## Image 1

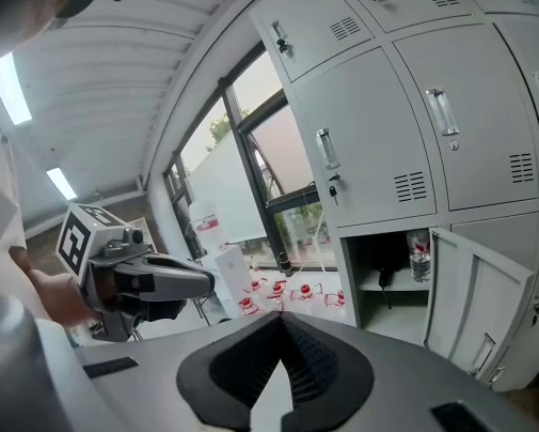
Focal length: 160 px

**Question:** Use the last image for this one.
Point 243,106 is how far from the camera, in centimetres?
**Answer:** 153.4

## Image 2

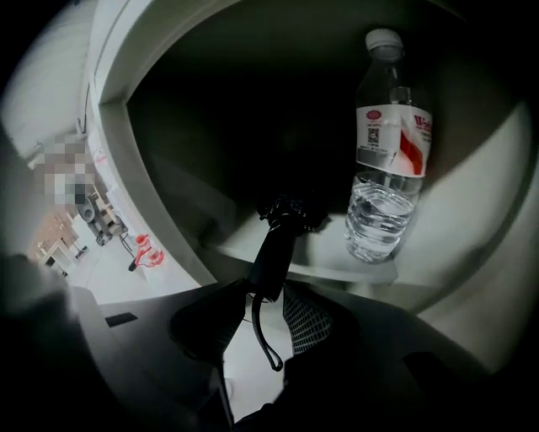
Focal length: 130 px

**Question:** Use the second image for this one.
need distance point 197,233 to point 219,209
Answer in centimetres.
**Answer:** 6.2

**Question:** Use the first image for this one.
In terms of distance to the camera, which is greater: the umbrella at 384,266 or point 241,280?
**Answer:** point 241,280

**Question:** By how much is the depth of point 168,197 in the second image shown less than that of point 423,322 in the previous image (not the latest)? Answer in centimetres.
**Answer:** 23.1

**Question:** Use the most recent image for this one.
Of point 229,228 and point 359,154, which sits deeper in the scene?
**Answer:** point 229,228

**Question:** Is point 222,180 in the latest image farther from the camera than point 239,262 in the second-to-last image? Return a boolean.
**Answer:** False

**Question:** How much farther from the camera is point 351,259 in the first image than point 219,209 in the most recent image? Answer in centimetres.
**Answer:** 24.6

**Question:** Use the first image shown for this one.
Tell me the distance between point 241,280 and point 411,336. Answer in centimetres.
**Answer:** 126.8

